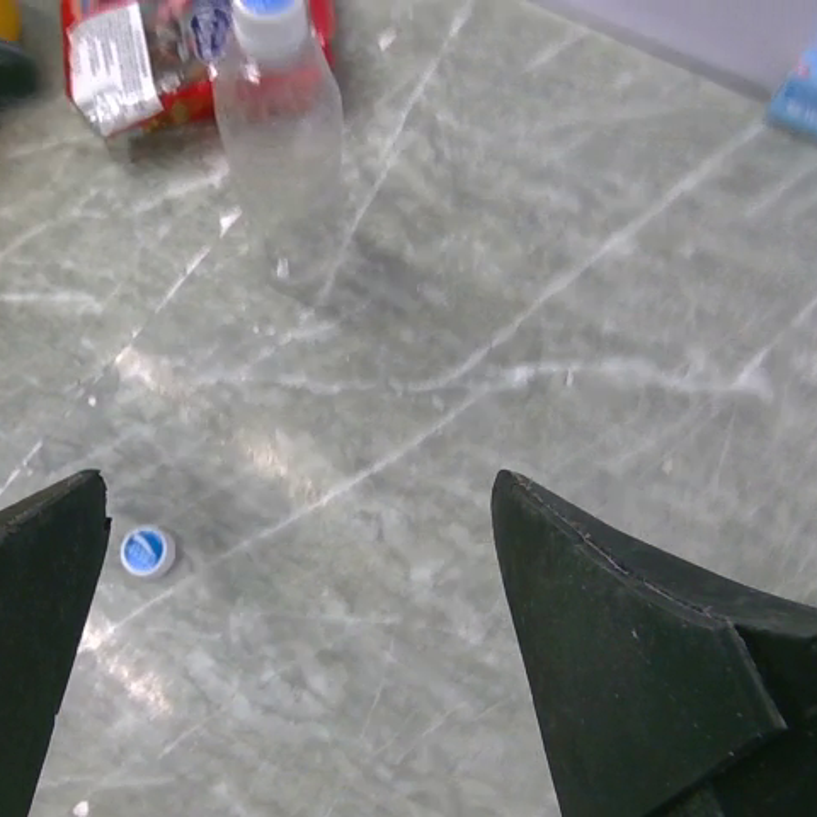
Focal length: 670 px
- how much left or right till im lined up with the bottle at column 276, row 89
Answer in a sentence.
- The side offset from the fingertips to the bottle at column 276, row 89 works out to 0.6 in left.
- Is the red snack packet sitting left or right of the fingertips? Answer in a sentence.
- The side of the gripper that the red snack packet is on is the left.
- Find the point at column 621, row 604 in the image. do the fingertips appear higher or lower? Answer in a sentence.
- In the image, the fingertips appear higher than the point at column 621, row 604.
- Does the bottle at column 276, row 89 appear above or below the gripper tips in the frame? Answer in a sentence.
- In the frame, the bottle at column 276, row 89 is above the gripper tips.
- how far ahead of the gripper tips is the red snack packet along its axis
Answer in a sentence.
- In the gripper's forward direction, the gap from the tips to the red snack packet measures 15.9 in.
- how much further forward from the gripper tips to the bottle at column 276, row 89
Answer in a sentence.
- Projected onto the approach axis, the distance from the fingertips to the bottle at column 276, row 89 comes to 8.6 in.
